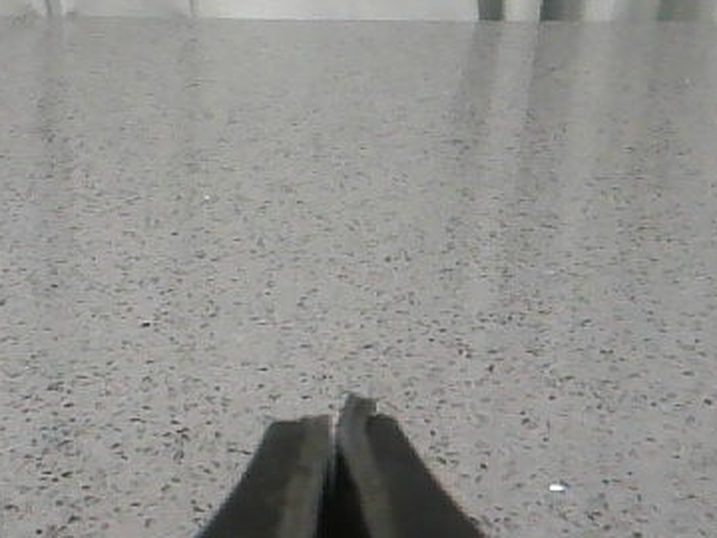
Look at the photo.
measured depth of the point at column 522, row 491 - 231 mm.
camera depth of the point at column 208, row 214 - 368 mm.
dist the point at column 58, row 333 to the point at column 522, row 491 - 144 mm.
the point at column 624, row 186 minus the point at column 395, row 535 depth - 319 mm.
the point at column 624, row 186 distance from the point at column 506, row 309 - 124 mm.
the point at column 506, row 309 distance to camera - 309 mm.
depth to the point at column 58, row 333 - 289 mm.
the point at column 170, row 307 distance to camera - 304 mm.
